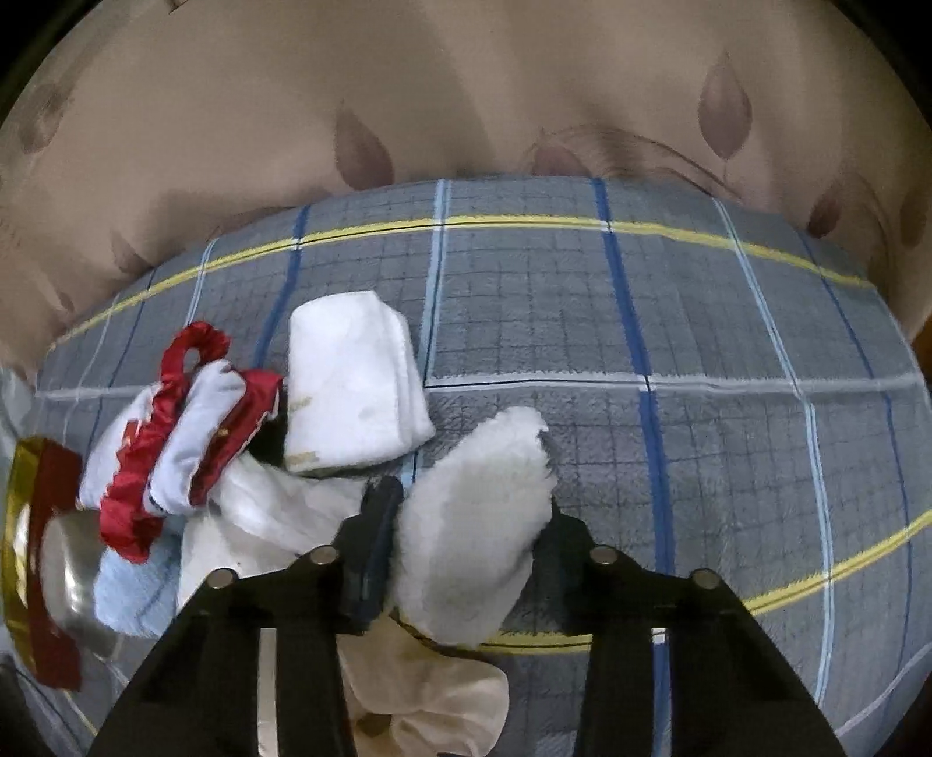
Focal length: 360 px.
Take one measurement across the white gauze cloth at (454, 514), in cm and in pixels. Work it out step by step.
True size ≈ 3.7 cm
Opposite edges: (407, 498), (533, 542)
Size in the image = sqrt((533 - 407)^2 + (542 - 498)^2) = 133 px
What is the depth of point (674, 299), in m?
0.168
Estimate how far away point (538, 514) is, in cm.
9.2
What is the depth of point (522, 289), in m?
0.181
